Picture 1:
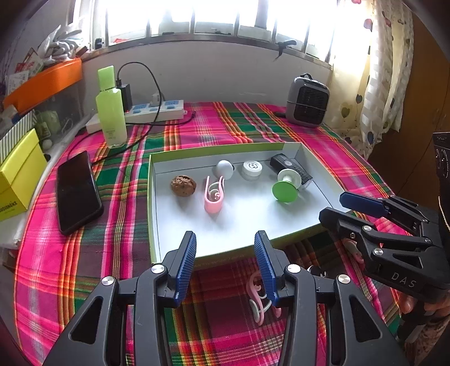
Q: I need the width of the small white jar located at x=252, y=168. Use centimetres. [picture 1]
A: 2.7
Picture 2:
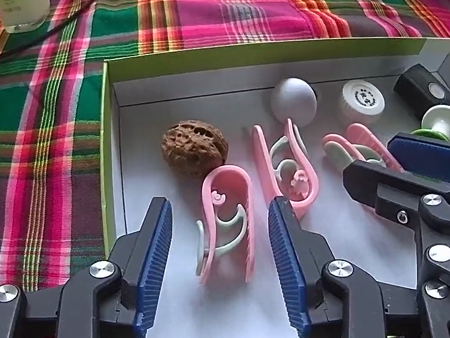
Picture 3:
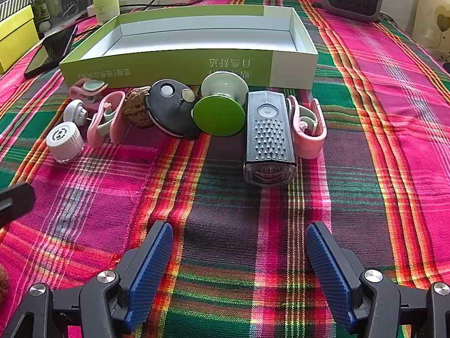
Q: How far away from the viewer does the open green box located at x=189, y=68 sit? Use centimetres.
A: 19.7
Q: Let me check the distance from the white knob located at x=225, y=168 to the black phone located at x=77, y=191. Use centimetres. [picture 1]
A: 21.8
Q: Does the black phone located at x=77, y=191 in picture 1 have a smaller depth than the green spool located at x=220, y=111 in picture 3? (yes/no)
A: no
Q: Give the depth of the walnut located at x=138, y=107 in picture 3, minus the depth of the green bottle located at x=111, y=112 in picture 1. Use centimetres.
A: -6.7
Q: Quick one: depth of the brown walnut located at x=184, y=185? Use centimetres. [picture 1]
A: 19.3
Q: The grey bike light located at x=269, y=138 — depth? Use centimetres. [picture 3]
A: 13.7
